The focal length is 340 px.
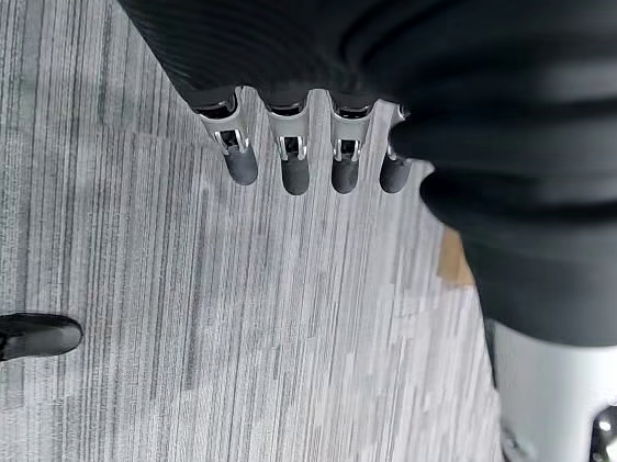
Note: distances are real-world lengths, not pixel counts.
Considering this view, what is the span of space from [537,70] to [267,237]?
63.1cm

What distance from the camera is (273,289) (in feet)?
2.261

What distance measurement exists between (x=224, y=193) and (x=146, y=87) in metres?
0.193

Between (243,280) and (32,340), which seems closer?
(32,340)

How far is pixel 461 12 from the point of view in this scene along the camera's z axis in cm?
5.1

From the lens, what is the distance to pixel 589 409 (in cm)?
6.6

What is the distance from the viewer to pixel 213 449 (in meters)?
0.654

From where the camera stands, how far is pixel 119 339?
0.549 metres

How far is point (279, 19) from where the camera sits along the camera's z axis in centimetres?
6.9

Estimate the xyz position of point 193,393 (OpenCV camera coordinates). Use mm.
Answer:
(-211, 300, 623)

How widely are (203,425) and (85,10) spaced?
0.687m

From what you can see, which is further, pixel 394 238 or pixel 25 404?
pixel 394 238

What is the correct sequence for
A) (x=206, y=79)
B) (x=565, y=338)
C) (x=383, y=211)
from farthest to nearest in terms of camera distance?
(x=383, y=211)
(x=206, y=79)
(x=565, y=338)

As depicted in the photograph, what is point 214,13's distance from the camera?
0.233ft

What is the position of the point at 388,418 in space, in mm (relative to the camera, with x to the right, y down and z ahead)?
(237, 560, 993)

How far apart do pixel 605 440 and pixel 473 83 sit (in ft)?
0.259

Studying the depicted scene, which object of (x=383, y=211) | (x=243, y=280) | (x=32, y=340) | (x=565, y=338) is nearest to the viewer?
(x=565, y=338)

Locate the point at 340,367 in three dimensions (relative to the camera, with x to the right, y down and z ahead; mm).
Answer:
(80, 337, 831)

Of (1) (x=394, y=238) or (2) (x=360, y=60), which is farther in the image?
(1) (x=394, y=238)

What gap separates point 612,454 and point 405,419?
1151 millimetres

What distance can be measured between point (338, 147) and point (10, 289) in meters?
0.519

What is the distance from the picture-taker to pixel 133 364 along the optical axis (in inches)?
22.23

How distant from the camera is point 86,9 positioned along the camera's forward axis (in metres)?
0.475
